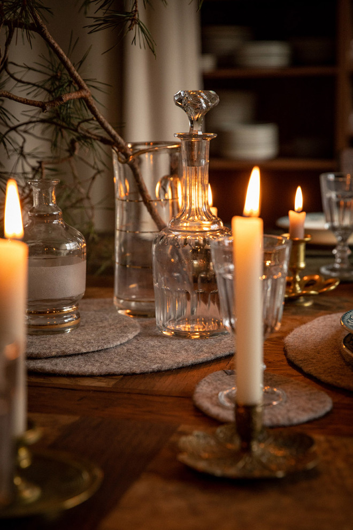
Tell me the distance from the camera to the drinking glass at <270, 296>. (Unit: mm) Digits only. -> 771
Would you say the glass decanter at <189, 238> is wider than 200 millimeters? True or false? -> false
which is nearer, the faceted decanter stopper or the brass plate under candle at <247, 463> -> brass plate under candle
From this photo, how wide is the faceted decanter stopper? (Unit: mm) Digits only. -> 46
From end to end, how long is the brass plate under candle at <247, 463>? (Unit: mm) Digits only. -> 102
